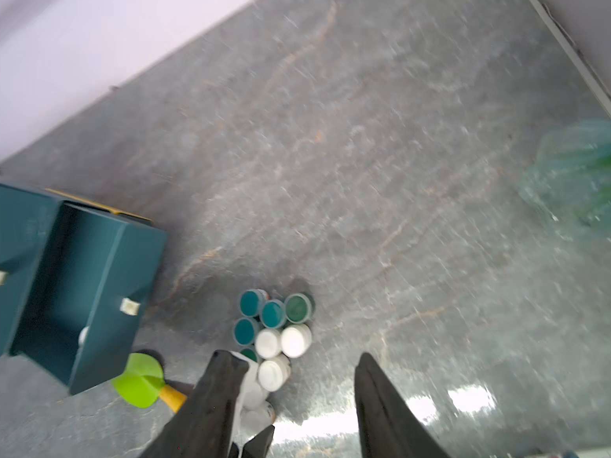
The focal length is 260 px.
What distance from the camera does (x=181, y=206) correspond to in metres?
0.450

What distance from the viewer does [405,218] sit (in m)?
0.349

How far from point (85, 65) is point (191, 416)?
685 millimetres

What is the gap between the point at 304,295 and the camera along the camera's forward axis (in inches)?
13.47

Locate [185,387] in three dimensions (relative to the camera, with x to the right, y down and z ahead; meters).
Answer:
(-0.180, 0.221, 0.394)

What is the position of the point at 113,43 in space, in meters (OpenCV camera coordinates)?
(-0.367, -0.330, 0.474)

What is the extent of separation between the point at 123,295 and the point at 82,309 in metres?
0.123

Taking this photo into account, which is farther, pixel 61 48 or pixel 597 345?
pixel 61 48

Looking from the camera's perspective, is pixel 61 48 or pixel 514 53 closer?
pixel 514 53

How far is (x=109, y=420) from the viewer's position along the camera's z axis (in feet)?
1.376

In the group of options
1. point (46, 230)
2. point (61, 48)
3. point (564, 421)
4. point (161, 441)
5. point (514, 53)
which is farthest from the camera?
point (61, 48)

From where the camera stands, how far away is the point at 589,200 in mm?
292

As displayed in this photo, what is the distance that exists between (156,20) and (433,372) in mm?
680

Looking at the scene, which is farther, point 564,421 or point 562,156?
point 562,156

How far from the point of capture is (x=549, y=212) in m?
0.311

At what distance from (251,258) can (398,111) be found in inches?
11.37

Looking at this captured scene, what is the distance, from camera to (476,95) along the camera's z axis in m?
0.352

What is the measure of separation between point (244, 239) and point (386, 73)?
313mm

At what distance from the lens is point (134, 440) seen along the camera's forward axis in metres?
0.402

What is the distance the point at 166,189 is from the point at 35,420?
0.459 meters

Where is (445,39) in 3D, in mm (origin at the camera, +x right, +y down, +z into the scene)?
(196, -249, 375)

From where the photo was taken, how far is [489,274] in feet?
1.037

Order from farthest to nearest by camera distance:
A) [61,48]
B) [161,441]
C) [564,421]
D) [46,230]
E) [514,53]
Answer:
1. [61,48]
2. [514,53]
3. [46,230]
4. [564,421]
5. [161,441]
